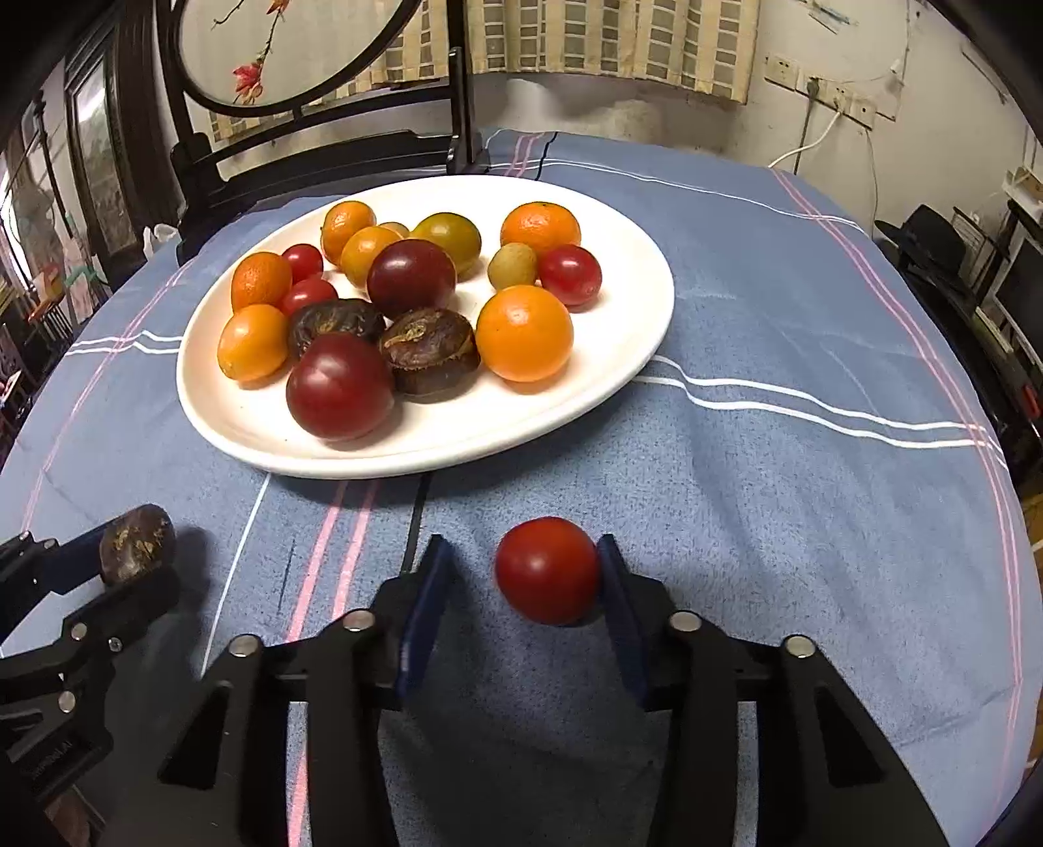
open gripper how much for the red cherry tomato at (548, 574)? (in cm) Digits only.

2.8

